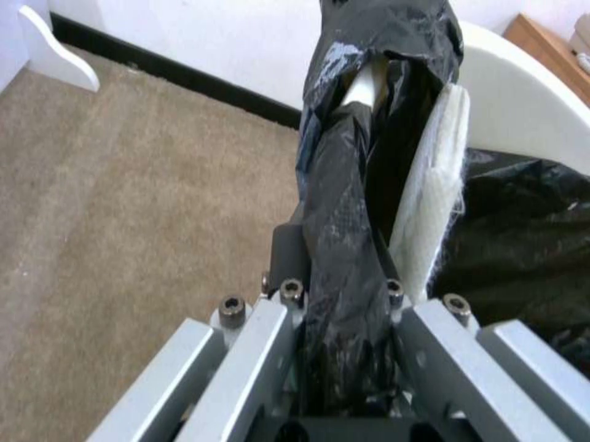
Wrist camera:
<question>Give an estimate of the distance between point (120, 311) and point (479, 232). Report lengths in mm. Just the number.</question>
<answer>532</answer>
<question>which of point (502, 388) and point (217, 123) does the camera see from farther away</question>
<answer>point (217, 123)</answer>
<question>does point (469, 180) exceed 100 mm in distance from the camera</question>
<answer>yes</answer>
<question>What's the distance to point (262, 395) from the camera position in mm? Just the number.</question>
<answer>74</answer>
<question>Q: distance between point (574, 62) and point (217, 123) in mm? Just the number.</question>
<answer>822</answer>
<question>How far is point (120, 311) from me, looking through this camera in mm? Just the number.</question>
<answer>508</answer>
